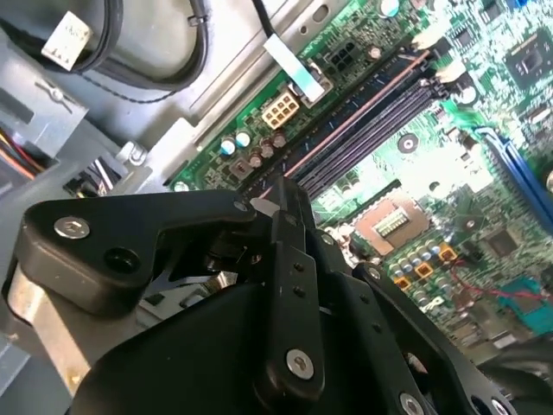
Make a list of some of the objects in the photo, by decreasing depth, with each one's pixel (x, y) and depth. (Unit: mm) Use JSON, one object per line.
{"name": "green circuit board", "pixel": [434, 204], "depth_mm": 217}
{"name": "black RAM slot", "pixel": [395, 184], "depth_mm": 209}
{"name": "black cable", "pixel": [534, 349], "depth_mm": 202}
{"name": "black cable", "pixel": [521, 384], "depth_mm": 196}
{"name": "black cable", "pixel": [94, 183], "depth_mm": 190}
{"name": "black cable", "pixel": [28, 160], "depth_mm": 190}
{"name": "black RAM slot", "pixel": [388, 117], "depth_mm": 185}
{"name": "black cable", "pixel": [111, 67], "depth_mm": 178}
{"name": "black RAM slot", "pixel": [320, 129], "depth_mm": 177}
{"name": "black cable", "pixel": [33, 46], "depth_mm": 159}

